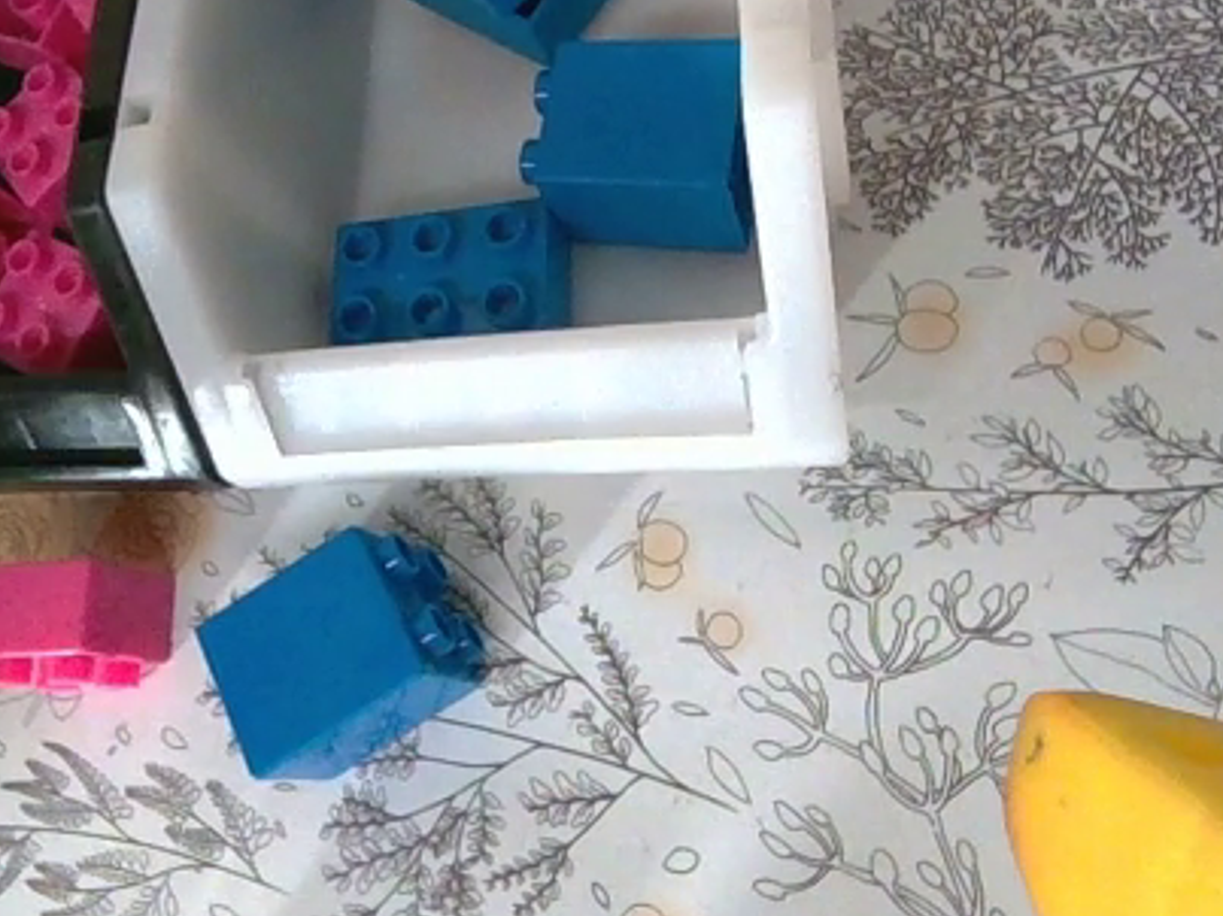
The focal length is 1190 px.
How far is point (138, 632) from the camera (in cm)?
25.4
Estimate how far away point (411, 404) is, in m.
0.218
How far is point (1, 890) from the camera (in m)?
0.258
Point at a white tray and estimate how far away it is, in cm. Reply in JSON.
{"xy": [496, 401], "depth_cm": 21.3}
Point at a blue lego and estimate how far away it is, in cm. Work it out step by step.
Pixel: (341, 644)
Edges: (231, 727), (451, 580)
Size in the image = √((451 − 231)² + (727 − 580)²) = 265 px
True size ≈ 4.9 cm
Distance = focal length × true size ÷ size in the image = 1190 × 4.9 ÷ 265 = 22.0 cm
